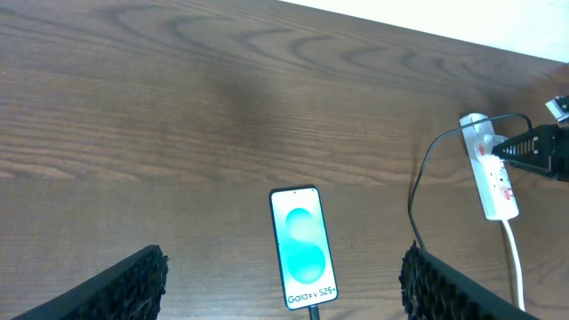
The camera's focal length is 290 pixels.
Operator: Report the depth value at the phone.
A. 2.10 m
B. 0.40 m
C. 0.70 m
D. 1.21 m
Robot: B
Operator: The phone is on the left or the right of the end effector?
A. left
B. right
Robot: B
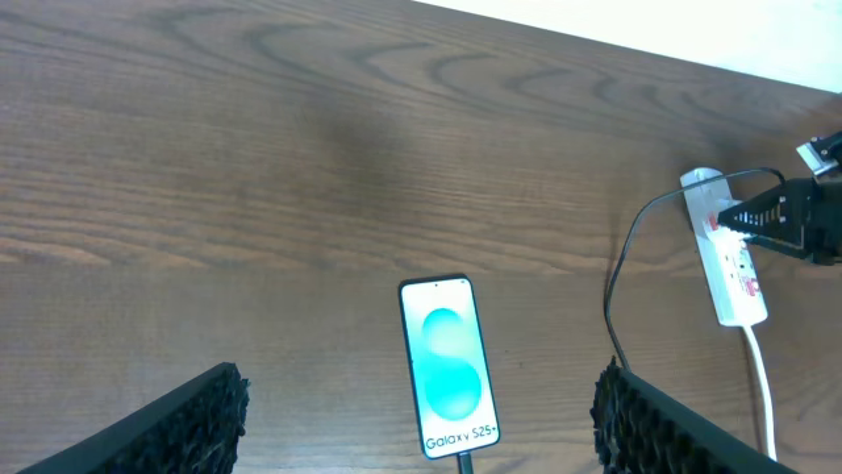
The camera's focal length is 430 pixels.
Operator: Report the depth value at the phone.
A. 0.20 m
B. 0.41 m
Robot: B
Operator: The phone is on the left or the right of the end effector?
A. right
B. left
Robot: A
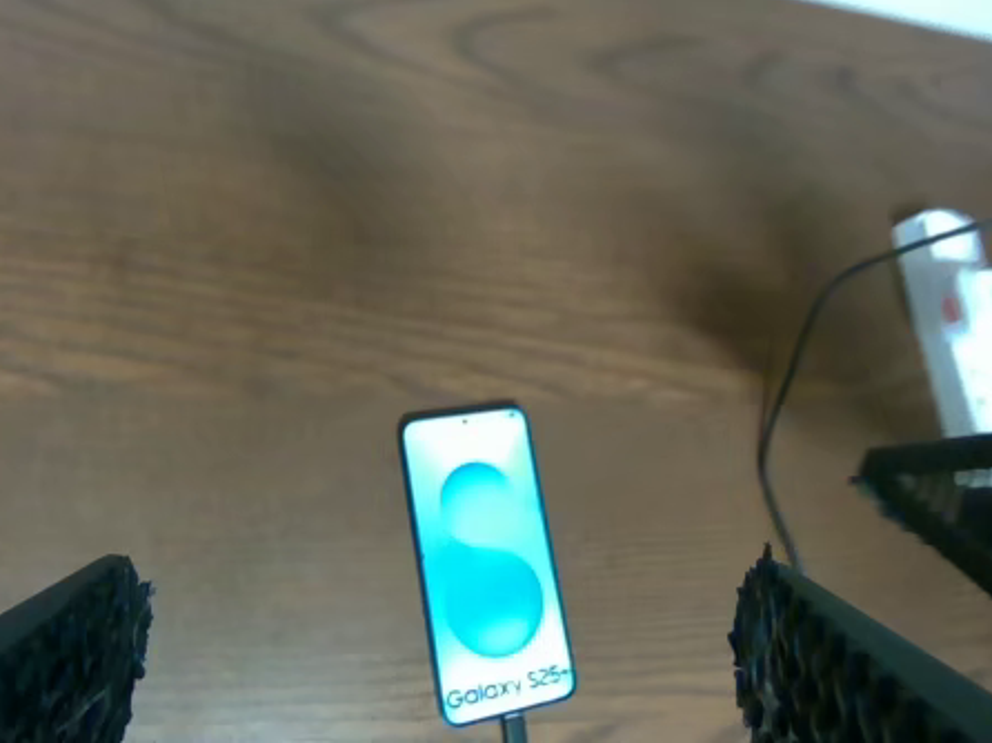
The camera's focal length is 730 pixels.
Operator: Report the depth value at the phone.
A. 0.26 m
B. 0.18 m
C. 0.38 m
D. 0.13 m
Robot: C
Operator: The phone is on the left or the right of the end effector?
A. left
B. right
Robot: B
